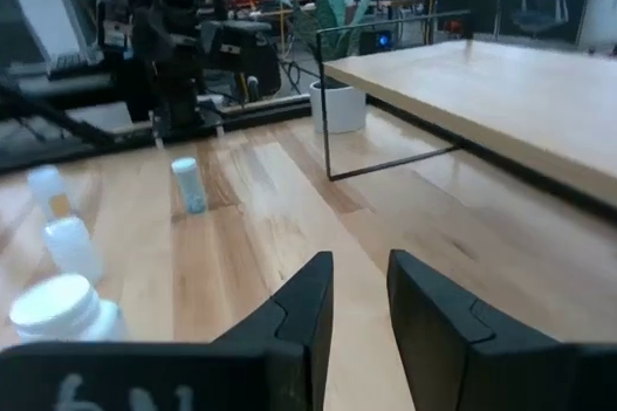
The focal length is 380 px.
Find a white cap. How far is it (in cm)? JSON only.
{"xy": [54, 310], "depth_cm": 19.8}
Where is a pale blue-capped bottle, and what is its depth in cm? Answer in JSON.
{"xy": [184, 165], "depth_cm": 42.0}
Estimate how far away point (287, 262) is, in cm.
35.0
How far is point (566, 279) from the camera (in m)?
0.304
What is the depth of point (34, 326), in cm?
19.2
